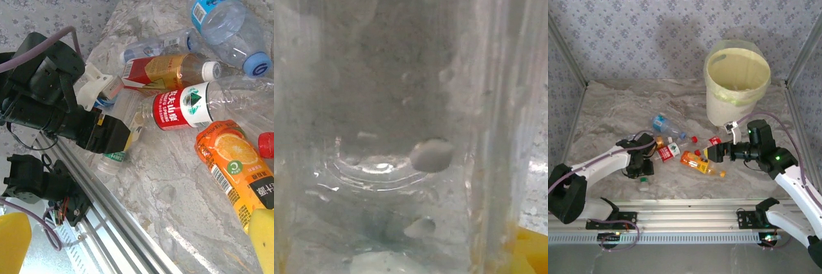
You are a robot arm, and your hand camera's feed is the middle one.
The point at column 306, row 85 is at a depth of 10 cm.
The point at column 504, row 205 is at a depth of 13 cm.
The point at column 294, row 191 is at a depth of 12 cm.
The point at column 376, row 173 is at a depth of 12 cm.
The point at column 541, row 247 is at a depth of 8 cm.
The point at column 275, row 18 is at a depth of 9 cm.
